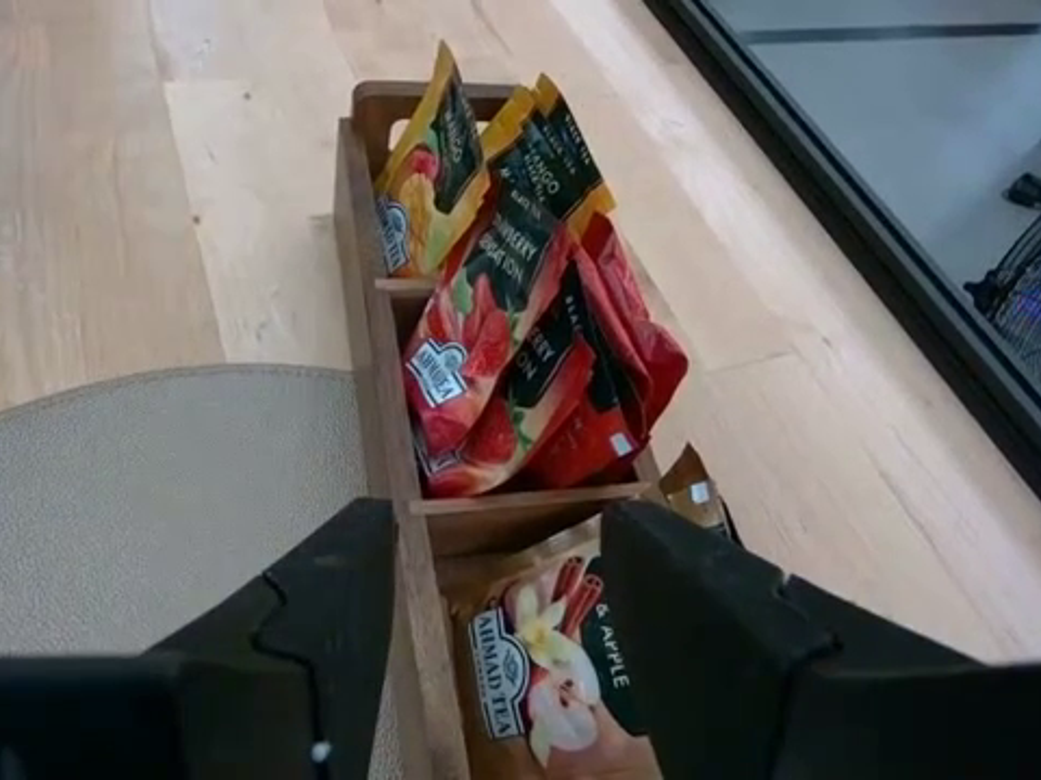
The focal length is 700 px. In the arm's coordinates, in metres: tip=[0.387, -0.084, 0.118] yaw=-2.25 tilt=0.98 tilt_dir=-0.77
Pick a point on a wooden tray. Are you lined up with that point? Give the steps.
Wooden tray: at (493, 523)
Spot straight below the gripper: (435, 642)
Error right in the image ≈ 0.016 m
Error up in the image ≈ 0.034 m
Image right, in the arm's axes = (cos(yaw), sin(yaw)) = (cos(-2.25), sin(-2.25)) = (-0.628, -0.778)
Image up, in the arm's axes = (-sin(yaw), cos(yaw)) = (0.778, -0.628)
Move = error right × image right + error up × image up = 0.016 × (-0.628, -0.778) + 0.034 × (0.778, -0.628) = (0.016, -0.034) m
New position = tip + move = (0.387, -0.084) + (0.016, -0.034) = (0.403, -0.118) m
Distance to move = √(0.016² + (-0.034)²) = 0.038 m
Lined up (within 0.02 m)? 0.038 ≥ 0.02, so no
